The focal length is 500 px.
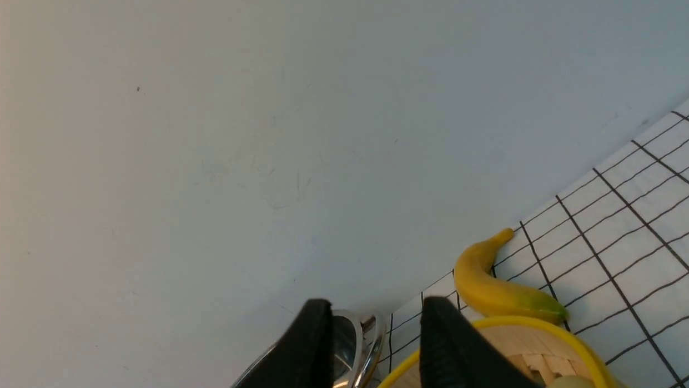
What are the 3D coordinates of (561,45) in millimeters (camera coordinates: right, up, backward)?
(218, 149, -505)

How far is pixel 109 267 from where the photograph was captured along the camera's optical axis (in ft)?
2.113

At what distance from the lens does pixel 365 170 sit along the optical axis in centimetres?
57.1

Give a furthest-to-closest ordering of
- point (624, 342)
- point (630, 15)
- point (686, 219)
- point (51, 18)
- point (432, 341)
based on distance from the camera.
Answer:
1. point (51, 18)
2. point (630, 15)
3. point (686, 219)
4. point (624, 342)
5. point (432, 341)

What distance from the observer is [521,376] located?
3.21 inches

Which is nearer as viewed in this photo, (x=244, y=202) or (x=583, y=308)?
(x=583, y=308)

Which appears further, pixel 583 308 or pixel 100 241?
pixel 100 241

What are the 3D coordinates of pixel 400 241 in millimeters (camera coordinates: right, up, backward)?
(67, -57, -596)

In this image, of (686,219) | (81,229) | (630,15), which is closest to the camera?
(686,219)

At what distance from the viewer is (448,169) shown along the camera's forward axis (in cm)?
56.1

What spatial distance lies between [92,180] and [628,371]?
575 millimetres

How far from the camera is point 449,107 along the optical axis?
1.764 ft

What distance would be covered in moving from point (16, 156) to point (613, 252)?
0.645 metres

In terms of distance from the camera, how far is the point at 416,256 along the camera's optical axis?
1.971 feet

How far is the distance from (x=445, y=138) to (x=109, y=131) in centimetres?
37.9

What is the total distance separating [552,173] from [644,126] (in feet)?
0.336

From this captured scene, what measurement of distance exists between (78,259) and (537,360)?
55.7cm

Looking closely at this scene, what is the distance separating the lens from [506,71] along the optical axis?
0.519m

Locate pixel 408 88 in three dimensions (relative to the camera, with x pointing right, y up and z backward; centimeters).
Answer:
(6.8, 11.2, -53.5)

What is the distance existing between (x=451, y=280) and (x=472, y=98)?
0.683 feet

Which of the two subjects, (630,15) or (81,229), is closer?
(630,15)

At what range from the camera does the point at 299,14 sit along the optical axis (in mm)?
524

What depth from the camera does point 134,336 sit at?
0.677m
